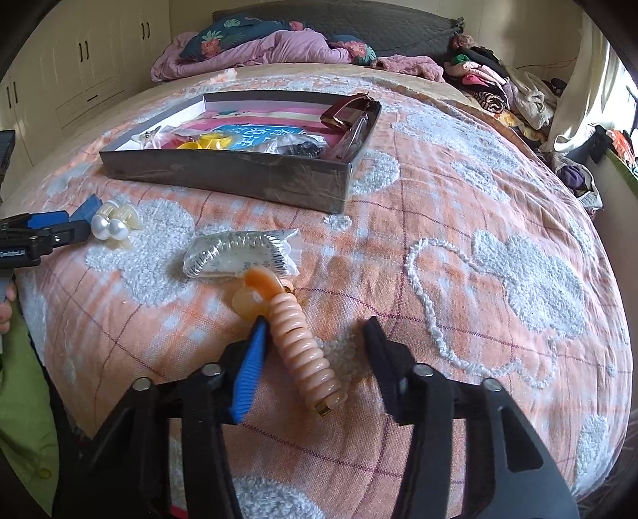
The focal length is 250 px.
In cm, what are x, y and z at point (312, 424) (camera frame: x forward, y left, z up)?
(8.9, 0.2, -7.0)

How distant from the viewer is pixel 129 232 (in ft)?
0.509

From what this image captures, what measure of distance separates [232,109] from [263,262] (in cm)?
35.1

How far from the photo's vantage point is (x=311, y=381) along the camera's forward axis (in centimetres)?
8.8

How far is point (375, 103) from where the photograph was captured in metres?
0.279

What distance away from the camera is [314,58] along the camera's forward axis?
3.503 ft

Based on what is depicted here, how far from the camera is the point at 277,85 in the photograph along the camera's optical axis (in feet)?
1.658

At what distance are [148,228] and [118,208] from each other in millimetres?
34

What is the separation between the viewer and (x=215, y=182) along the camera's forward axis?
17.9 centimetres

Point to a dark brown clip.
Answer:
(347, 110)

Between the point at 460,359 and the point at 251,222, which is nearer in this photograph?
the point at 460,359

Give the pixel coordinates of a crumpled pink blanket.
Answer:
[255, 52]

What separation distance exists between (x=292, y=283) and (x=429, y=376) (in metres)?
0.090

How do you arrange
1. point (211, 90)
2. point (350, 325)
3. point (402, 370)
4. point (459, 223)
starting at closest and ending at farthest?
point (402, 370) < point (350, 325) < point (459, 223) < point (211, 90)

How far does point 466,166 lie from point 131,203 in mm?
366

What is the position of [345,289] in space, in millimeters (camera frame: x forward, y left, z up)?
(133, -16, -15)

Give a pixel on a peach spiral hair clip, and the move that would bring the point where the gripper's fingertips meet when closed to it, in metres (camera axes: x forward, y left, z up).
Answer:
(303, 343), offset (-0.030, 0.007, 0.002)

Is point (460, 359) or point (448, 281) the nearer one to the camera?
point (460, 359)

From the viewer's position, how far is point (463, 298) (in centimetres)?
12.6

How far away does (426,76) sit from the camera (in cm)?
96.6
